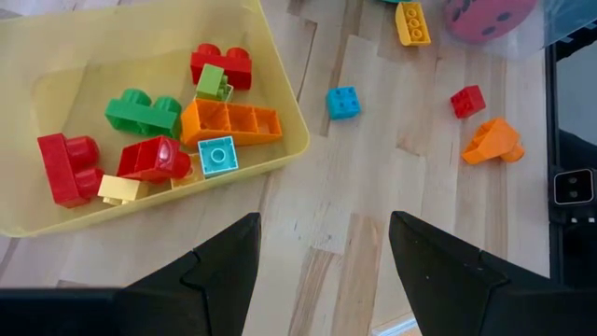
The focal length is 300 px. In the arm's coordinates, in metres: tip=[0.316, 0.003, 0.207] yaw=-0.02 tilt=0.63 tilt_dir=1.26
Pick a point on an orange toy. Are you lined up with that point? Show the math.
Orange toy: at (494, 143)
Spot straight below the gripper: (268, 240)
Offset right in the image ≈ 0.278 m
Offset up in the image ≈ 0.119 m
Image right, in the arm's axes = (cos(yaw), sin(yaw)) = (cos(-0.02), sin(-0.02)) = (1.000, -0.020)
Image up, in the arm's axes = (-sin(yaw), cos(yaw)) = (0.020, 1.000)
Move = offset right × image right + offset up × image up = 0.278 × (1.000, -0.020) + 0.119 × (0.020, 1.000) = (0.280, 0.113) m
Target = tip + move = (0.316, 0.003) + (0.280, 0.113) = (0.596, 0.116) m
Length of the move = √(0.280² + 0.113²) = 0.302 m
Lined up (within 0.02 m)? 0.302 ≥ 0.02, so no
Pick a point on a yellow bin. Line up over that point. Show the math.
Yellow bin: at (79, 55)
Spot straight below the gripper: (268, 240)
Offset right in the image ≈ -0.209 m
Offset up in the image ≈ 0.191 m
Image right, in the arm's axes = (cos(yaw), sin(yaw)) = (cos(-0.02), sin(-0.02)) = (1.000, -0.020)
Image up, in the arm's axes = (-sin(yaw), cos(yaw)) = (0.020, 1.000)
Move = offset right × image right + offset up × image up = -0.209 × (1.000, -0.020) + 0.191 × (0.020, 1.000) = (-0.205, 0.195) m
Target = tip + move = (0.316, 0.003) + (-0.205, 0.195) = (0.111, 0.198) m
Length of the move = √((-0.205)² + 0.195²) = 0.283 m
Lined up already (within 0.02 m)? 0.283 ≥ 0.02, so no
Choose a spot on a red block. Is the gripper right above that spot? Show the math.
Red block: at (71, 154)
Spot straight below the gripper: (268, 240)
Offset right in the image ≈ -0.189 m
Offset up in the image ≈ 0.075 m
Image right, in the arm's axes = (cos(yaw), sin(yaw)) = (cos(-0.02), sin(-0.02)) = (1.000, -0.020)
Image up, in the arm's axes = (-sin(yaw), cos(yaw)) = (0.020, 1.000)
Move = offset right × image right + offset up × image up = -0.189 × (1.000, -0.020) + 0.075 × (0.020, 1.000) = (-0.188, 0.079) m
Target = tip + move = (0.316, 0.003) + (-0.188, 0.079) = (0.128, 0.082) m
Length of the move = √((-0.188)² + 0.079²) = 0.204 m
Lined up (within 0.02 m)? 0.204 ≥ 0.02, so no
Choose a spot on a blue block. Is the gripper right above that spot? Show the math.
Blue block: at (216, 148)
Spot straight below the gripper: (268, 240)
Offset right in the image ≈ -0.056 m
Offset up in the image ≈ 0.084 m
Image right, in the arm's axes = (cos(yaw), sin(yaw)) = (cos(-0.02), sin(-0.02)) = (1.000, -0.020)
Image up, in the arm's axes = (-sin(yaw), cos(yaw)) = (0.020, 1.000)
Move = offset right × image right + offset up × image up = -0.056 × (1.000, -0.020) + 0.084 × (0.020, 1.000) = (-0.054, 0.085) m
Target = tip + move = (0.316, 0.003) + (-0.054, 0.085) = (0.262, 0.088) m
Length of the move = √((-0.054)² + 0.085²) = 0.101 m
Lined up (within 0.02 m)? 0.101 ≥ 0.02, so no
